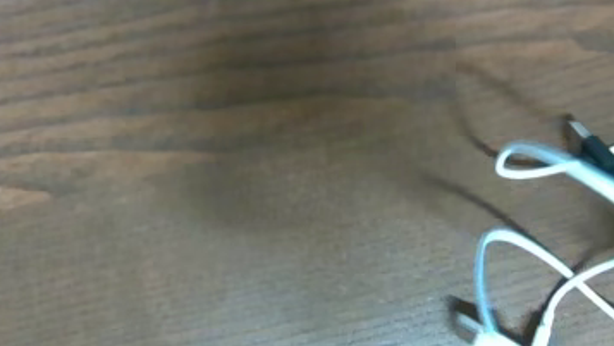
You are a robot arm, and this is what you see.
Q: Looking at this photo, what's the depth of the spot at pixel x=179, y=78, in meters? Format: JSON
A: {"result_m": 0.255}
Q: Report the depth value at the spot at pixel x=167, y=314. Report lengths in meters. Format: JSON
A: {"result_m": 0.241}
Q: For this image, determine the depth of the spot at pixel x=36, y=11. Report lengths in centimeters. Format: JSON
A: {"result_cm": 26.5}
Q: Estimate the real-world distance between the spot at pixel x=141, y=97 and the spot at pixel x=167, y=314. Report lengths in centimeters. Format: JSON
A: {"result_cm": 9.6}
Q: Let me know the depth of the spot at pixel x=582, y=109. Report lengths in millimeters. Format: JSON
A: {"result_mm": 238}
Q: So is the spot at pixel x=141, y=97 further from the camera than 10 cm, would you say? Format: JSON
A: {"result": true}
